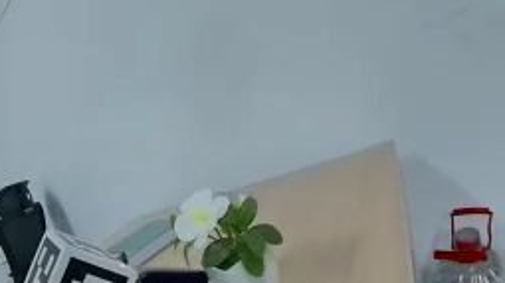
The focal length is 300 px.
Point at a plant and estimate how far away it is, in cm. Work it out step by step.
Location: (222, 228)
Endpoints: (219, 270), (231, 202)
Size in the image = √((231 − 219)² + (270 − 202)²) = 69 px
Physical size ≈ 7.3 cm
Depth = focal length × physical size / size in the image = 300 × 7.3 / 69 = 31.7 cm
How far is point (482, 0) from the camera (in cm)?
51.9
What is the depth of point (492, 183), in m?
0.62
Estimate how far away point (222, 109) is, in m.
0.94
